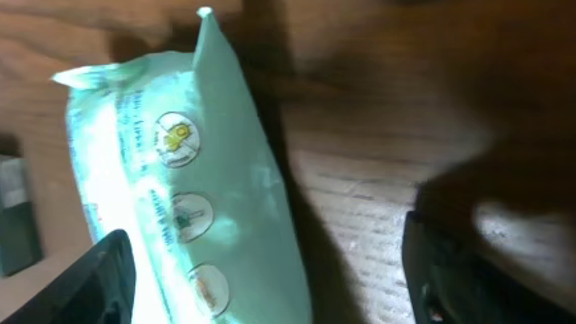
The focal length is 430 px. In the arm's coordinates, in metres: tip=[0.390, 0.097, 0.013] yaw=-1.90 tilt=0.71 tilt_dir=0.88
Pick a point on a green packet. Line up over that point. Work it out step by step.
Green packet: at (179, 175)
Going straight down, the gripper lands at: (294, 228)
Offset right in the image ≈ -0.018 m
Offset up in the image ≈ 0.016 m
Image right, in the arm's axes = (cos(yaw), sin(yaw)) = (cos(-1.90), sin(-1.90)) = (-0.323, -0.946)
Image up, in the arm's axes = (-sin(yaw), cos(yaw)) = (0.946, -0.323)
Move = offset right × image right + offset up × image up = -0.018 × (-0.323, -0.946) + 0.016 × (0.946, -0.323) = (0.021, 0.012) m
New position = tip + move = (0.390, 0.097) + (0.021, 0.012) = (0.411, 0.109) m
Length of the move = √(0.021² + 0.012²) = 0.024 m
Lined up already (within 0.02 m)? 0.024 ≥ 0.02, so no
